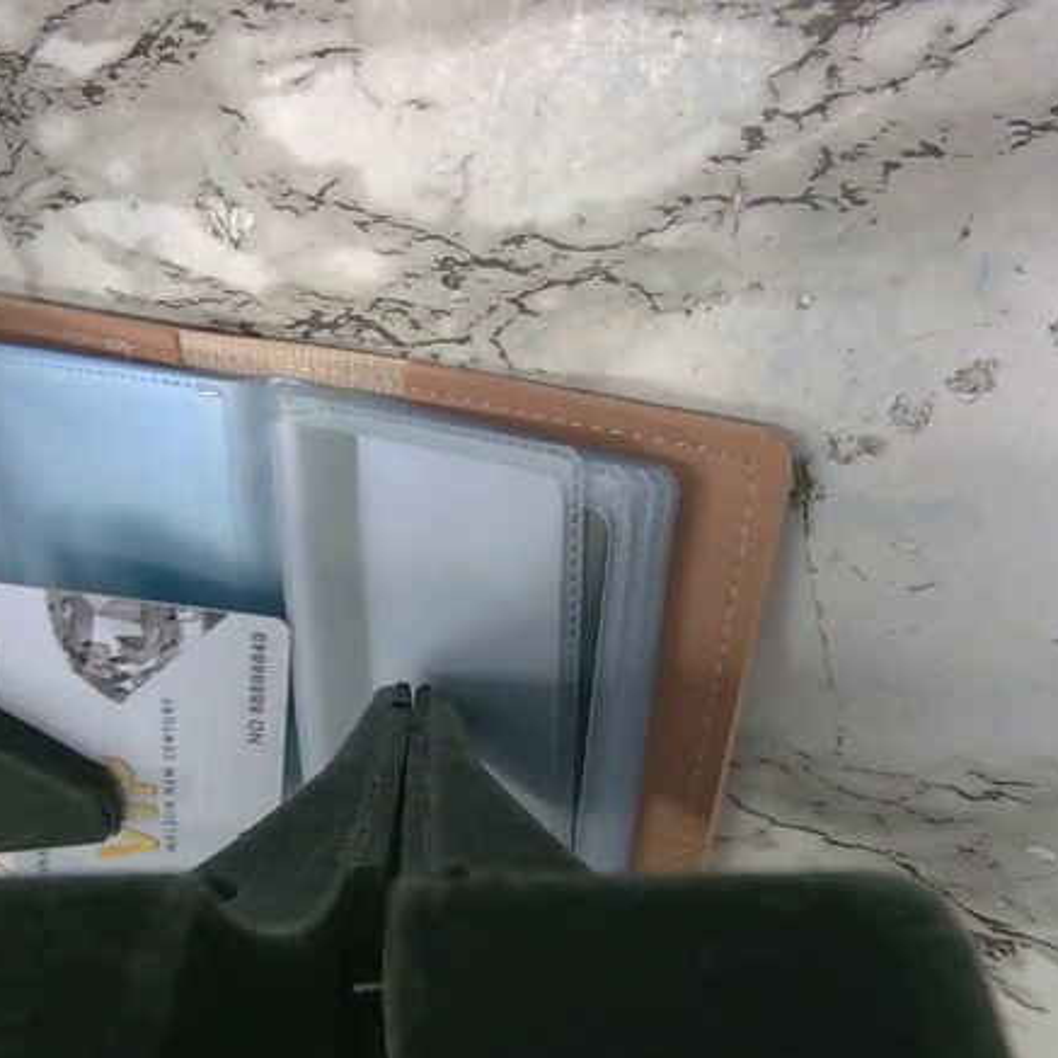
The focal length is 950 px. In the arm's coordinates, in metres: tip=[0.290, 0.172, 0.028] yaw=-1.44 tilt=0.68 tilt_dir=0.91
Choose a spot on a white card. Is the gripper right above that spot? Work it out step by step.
White card: pixel (134, 688)
Spot straight below the gripper: (473, 667)
Error right in the image: about -0.056 m
Error up in the image: about -0.007 m
Image right, in the arm's axes = (cos(yaw), sin(yaw)) = (cos(-1.44), sin(-1.44)) = (0.130, -0.991)
Image up, in the arm's axes = (-sin(yaw), cos(yaw)) = (0.991, 0.130)
Move = error right * image right + error up * image up = -0.056 * (0.130, -0.991) + (-0.007) * (0.991, 0.130) = (-0.014, 0.055) m
Goal = tip + move = (0.290, 0.172) + (-0.014, 0.055) = (0.276, 0.227) m
Distance to move = sqrt((-0.014)^2 + 0.055^2) = 0.057 m
Lined up (within 0.02 m)? 0.057 >= 0.02, so no
